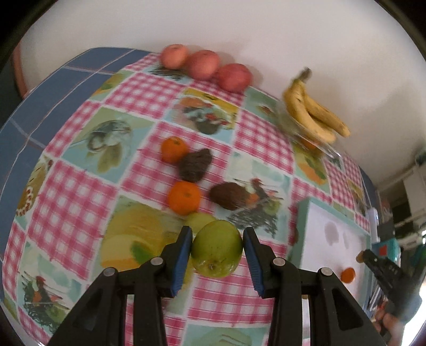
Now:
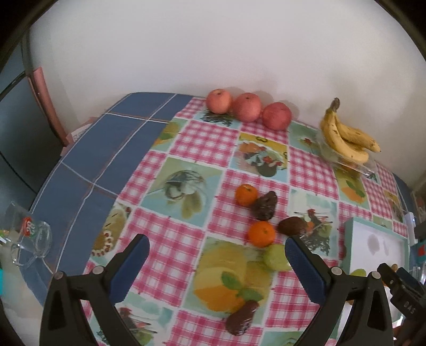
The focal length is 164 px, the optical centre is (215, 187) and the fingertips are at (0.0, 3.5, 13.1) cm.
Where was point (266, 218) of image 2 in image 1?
[192, 179]
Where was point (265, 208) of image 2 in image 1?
[191, 165]
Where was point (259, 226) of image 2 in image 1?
[181, 188]
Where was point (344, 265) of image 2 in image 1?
[295, 252]
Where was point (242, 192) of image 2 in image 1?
[168, 145]
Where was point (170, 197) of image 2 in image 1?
[91, 148]
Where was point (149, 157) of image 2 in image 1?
[83, 107]
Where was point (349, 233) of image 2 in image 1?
[303, 215]
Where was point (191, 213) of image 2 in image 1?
[108, 166]
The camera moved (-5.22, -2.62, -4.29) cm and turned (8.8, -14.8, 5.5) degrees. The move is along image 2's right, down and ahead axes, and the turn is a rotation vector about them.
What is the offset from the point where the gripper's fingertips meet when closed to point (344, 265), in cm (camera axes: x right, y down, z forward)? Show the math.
Same point in image 1: (295, 252)
Lens distortion: too large to triangulate
Depth by eye ~ 19.4 cm
Right of the camera ~ 22.4 cm
Down from the camera ~ 13.5 cm
Offset = (right, down, depth) - fingertips = (22.4, 13.5, 19.4) - (0.0, 3.5, 13.1) = (22.4, 10.0, 6.3) cm
If I closed now, would that point be between the fingertips? no
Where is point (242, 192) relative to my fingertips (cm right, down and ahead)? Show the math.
Same point in image 1: (168, 145)
Lens distortion: too large to triangulate
Depth by eye ~ 25.1 cm
Right of the camera = (x - centre x) * depth / focal length = (242 - 215) * 25.1 / 164 = 4.1 cm
Down from the camera = (y - centre y) * depth / focal length = (192 - 187) * 25.1 / 164 = 0.8 cm
Offset = (right, down, depth) - fingertips = (4.1, 0.8, 25.1) - (0.0, 3.5, 13.1) = (4.1, -2.7, 12.0) cm
If I closed now, would that point be between the fingertips? no
